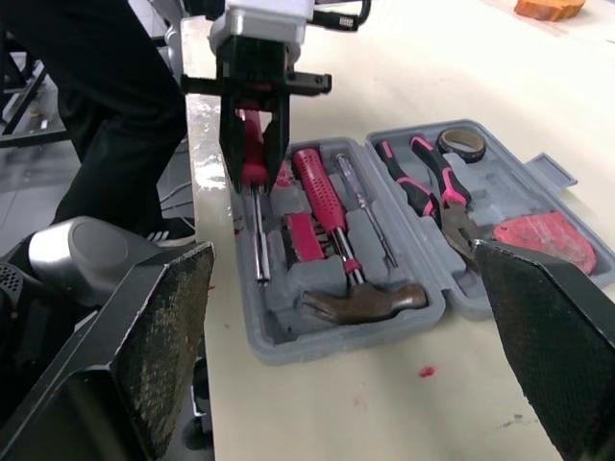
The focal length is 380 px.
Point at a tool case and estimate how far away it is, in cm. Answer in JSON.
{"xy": [506, 187], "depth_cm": 30.7}
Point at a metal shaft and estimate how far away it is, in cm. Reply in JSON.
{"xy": [347, 168], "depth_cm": 32.5}
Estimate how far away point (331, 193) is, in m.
0.29
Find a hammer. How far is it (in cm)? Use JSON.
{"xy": [366, 304], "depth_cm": 22.6}
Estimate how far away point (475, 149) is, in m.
0.34
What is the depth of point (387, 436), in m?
0.19
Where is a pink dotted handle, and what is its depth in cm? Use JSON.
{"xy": [328, 210], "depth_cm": 28.1}
